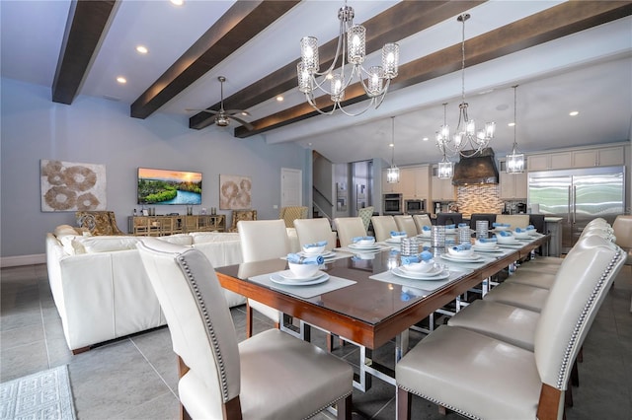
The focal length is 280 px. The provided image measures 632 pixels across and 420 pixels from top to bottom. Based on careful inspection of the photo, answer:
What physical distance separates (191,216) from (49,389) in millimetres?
5201

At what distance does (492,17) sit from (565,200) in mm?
5183

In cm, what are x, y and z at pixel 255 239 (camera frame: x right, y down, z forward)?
(-45, 22, 212)

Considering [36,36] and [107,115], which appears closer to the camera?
[36,36]

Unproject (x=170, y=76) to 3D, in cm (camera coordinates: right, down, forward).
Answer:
(-223, -205, 435)

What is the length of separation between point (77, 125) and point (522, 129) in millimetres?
9047

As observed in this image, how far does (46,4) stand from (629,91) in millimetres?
7954

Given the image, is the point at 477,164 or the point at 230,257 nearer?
the point at 230,257

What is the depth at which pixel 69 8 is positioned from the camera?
3057mm

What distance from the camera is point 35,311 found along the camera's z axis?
9.45ft

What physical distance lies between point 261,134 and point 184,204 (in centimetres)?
304

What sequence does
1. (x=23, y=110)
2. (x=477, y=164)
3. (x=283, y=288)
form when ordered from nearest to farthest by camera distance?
(x=283, y=288), (x=23, y=110), (x=477, y=164)

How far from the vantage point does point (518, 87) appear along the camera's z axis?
187 inches

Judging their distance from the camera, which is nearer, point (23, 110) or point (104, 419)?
point (104, 419)

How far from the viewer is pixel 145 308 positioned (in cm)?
238

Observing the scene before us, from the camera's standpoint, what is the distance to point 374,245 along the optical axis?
2.31 metres

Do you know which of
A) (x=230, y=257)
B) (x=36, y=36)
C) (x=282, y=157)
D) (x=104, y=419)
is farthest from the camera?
(x=282, y=157)

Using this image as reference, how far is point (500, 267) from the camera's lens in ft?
5.71

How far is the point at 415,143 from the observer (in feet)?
25.0

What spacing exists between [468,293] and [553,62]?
3133 millimetres

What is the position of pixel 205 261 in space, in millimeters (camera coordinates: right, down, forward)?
(-303, 143, 782)

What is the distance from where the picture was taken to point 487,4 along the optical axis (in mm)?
2861

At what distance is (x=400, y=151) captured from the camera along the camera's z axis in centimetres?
827
